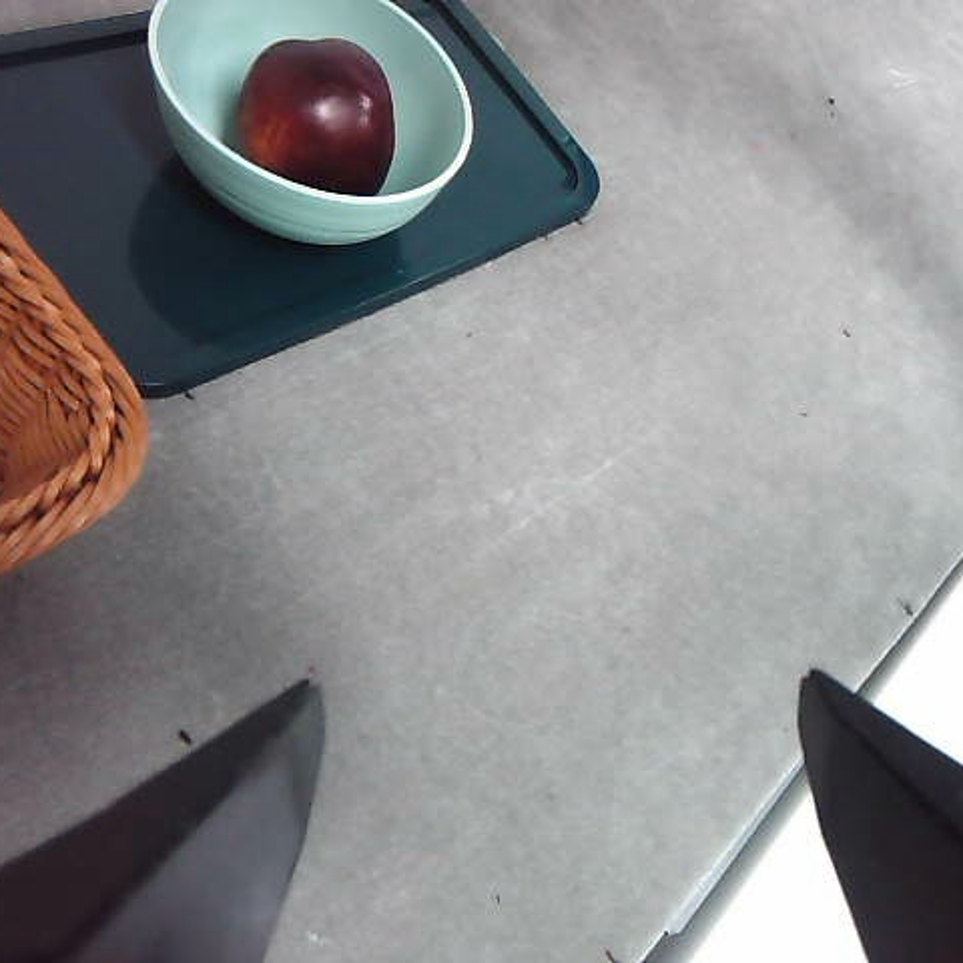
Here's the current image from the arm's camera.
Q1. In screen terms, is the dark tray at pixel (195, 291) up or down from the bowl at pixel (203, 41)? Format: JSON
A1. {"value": "down"}

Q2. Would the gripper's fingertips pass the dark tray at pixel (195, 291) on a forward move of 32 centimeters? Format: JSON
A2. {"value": true}

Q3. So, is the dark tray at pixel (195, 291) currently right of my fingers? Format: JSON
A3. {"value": false}

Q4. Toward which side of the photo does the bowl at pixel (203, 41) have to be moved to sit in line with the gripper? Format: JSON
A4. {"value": "right"}

